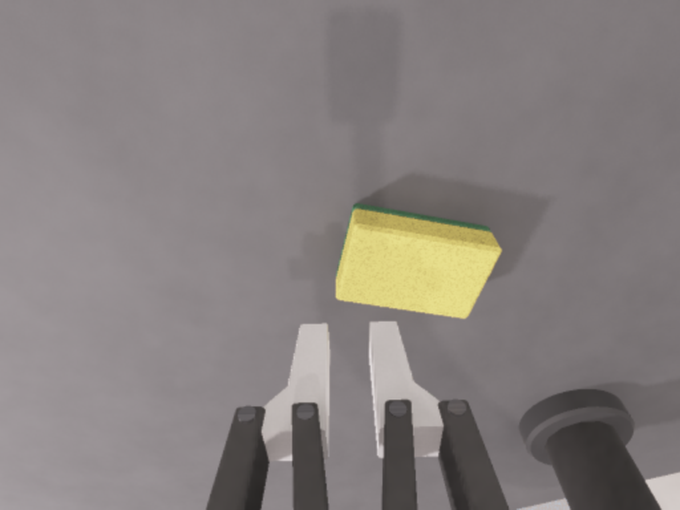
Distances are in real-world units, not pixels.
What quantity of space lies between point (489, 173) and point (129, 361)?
295mm

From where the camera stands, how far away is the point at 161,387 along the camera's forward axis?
1.128ft

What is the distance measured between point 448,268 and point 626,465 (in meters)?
0.22

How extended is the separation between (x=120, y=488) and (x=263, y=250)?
0.36 meters

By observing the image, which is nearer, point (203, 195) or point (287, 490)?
point (203, 195)

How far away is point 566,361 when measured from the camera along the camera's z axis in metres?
0.33

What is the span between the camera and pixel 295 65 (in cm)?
20.2

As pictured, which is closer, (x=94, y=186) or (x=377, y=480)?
(x=94, y=186)

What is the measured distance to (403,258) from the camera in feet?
0.78

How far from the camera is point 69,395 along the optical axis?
1.147 ft

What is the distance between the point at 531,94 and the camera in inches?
8.28

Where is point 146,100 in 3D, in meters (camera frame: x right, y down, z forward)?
(-0.098, -0.079, 0.211)

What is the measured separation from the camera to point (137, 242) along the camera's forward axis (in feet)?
0.86

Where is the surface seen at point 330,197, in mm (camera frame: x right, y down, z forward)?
(-6, -34, 243)

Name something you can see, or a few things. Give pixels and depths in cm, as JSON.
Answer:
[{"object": "sponge", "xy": [415, 260], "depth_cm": 23.7}]

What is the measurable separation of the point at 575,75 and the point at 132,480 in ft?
1.69

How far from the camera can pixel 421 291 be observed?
0.822ft

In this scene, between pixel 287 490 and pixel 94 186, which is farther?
pixel 287 490
